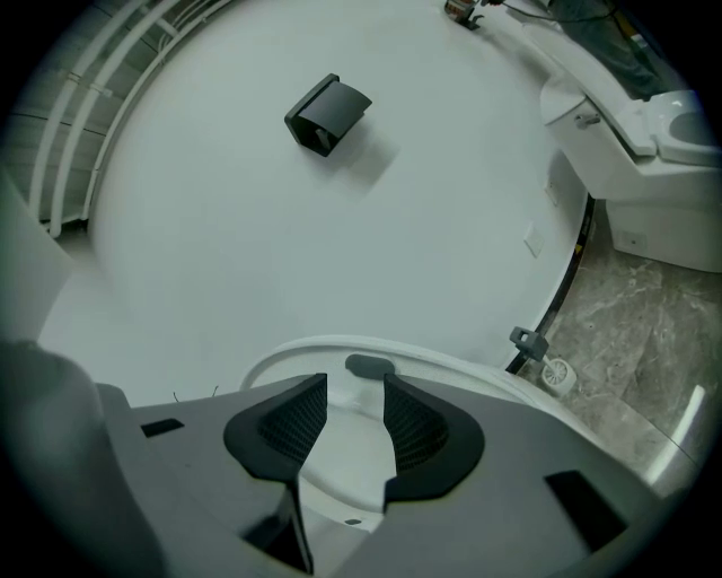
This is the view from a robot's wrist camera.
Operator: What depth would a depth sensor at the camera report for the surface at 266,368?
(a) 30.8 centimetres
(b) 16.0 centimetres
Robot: (b) 16.0 centimetres
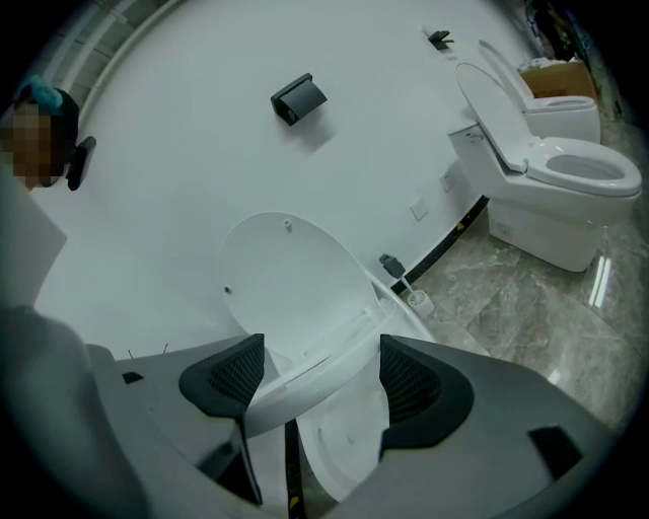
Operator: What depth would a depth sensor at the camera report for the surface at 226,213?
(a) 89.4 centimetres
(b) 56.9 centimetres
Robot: (b) 56.9 centimetres
